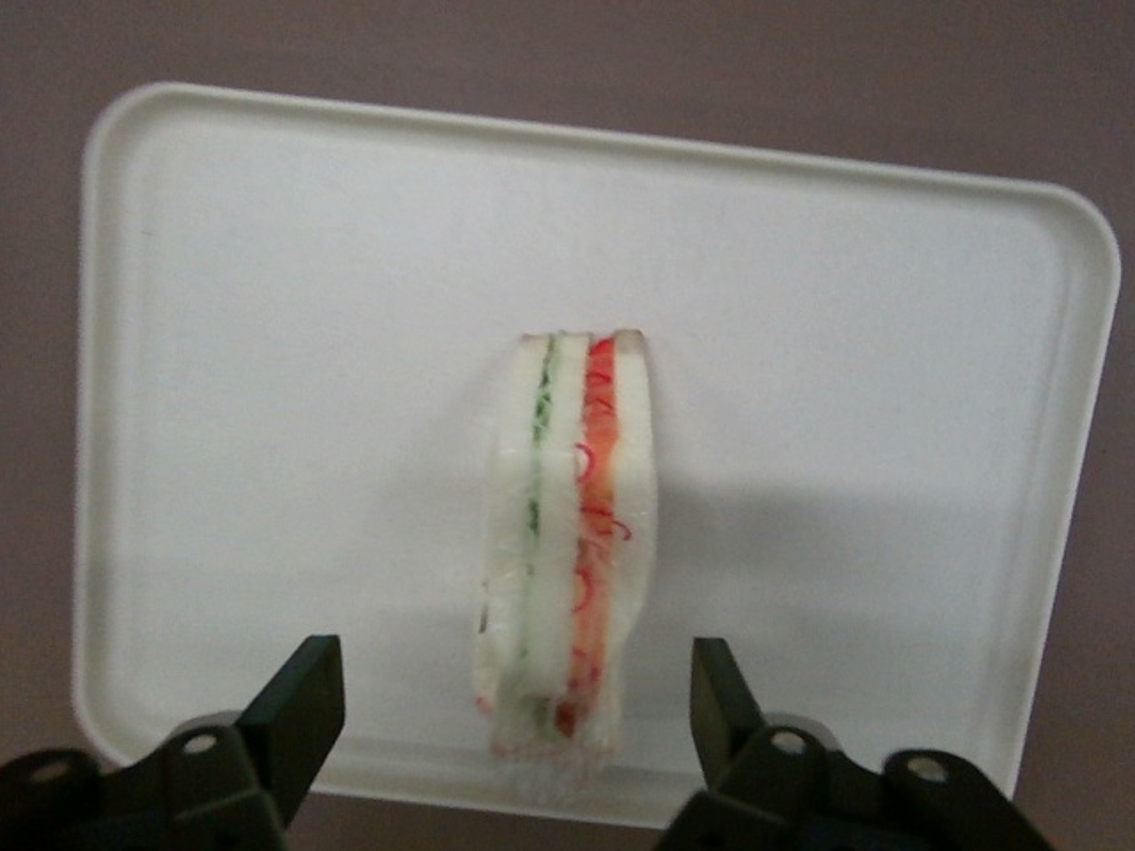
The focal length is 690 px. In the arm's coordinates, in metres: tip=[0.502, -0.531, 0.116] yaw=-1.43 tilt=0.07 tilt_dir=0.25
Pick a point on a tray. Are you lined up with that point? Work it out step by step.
Tray: pixel (316, 275)
Where the gripper would land: (531, 600)
Offset right in the picture ≈ -0.084 m
Offset up in the picture ≈ 0.105 m
Picture right, in the arm's axes = (cos(yaw), sin(yaw)) = (cos(-1.43), sin(-1.43)) = (0.140, -0.990)
Picture up, in the arm's axes = (-sin(yaw), cos(yaw)) = (0.990, 0.140)
Move = offset right × picture right + offset up × picture up = -0.084 × (0.140, -0.990) + 0.105 × (0.990, 0.140) = (0.092, 0.098) m
New position = tip + move = (0.502, -0.531) + (0.092, 0.098) = (0.594, -0.433) m
Length of the move = √(0.092² + 0.098²) = 0.134 m
Lined up (within 0.02 m)? 0.134 ≥ 0.02, so no
